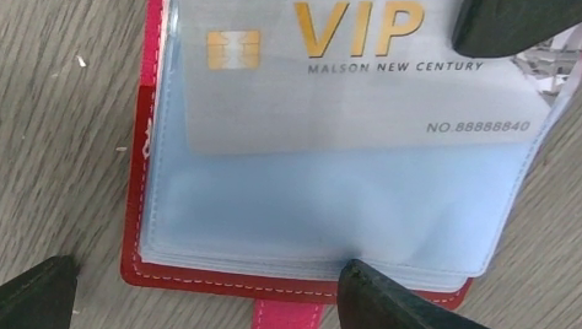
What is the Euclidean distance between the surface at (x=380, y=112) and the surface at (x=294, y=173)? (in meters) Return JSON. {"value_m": 0.024}
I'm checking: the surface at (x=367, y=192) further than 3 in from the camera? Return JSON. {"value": true}
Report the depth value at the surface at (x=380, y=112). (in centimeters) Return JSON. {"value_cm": 12.7}
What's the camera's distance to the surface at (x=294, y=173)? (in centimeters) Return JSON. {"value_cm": 13.1}
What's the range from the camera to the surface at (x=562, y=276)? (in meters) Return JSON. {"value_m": 0.175}
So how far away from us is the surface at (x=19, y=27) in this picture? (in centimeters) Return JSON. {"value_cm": 11.3}
